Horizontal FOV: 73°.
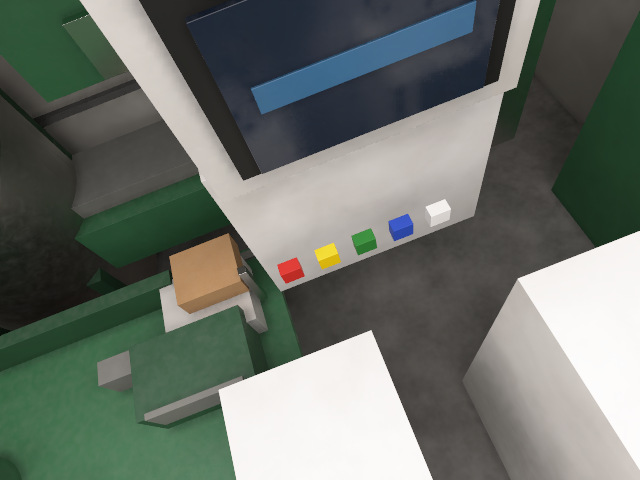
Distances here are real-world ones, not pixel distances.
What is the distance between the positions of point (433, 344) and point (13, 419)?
243.8cm

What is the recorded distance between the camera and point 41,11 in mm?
1826

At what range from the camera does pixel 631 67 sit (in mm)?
2116

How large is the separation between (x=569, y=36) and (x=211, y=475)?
12.060 ft

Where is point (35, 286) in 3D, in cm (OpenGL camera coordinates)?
(-170.1, -27.8, -258.0)

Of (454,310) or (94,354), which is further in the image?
(454,310)

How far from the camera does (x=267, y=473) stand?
141.5cm

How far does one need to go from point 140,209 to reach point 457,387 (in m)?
2.261

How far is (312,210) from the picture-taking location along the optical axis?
1764 mm

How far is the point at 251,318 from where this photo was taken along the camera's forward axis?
81.21 inches

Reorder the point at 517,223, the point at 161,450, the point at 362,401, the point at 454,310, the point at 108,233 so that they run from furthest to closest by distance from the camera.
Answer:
the point at 517,223
the point at 454,310
the point at 108,233
the point at 161,450
the point at 362,401

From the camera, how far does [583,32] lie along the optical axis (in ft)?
9.958

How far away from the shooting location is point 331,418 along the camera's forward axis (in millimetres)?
1458

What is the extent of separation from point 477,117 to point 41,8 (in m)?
1.847

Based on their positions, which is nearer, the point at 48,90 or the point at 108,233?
the point at 48,90

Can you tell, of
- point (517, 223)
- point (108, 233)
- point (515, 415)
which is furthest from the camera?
point (517, 223)

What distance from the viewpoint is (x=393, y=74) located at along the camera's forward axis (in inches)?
42.69

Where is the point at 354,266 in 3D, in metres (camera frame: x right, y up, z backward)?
(0.257, -0.197, -3.213)

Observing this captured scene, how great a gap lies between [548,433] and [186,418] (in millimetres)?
1537

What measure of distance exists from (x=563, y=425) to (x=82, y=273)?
273.5 cm

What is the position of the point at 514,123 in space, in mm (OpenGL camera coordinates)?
(1059, 634, -2350)

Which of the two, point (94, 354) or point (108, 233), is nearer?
point (94, 354)

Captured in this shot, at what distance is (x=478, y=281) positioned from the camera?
9.795 feet
